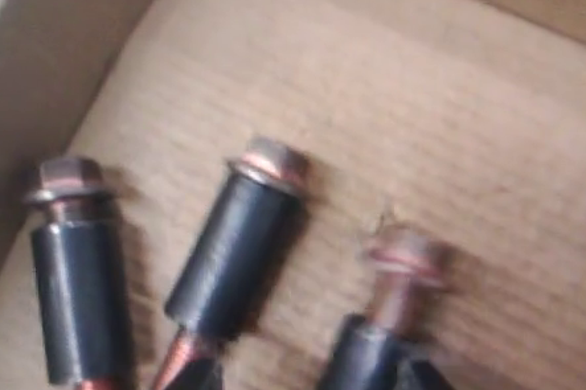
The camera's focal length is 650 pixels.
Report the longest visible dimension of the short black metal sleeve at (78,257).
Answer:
1.3 inches
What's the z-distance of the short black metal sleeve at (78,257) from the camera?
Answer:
5.4 inches
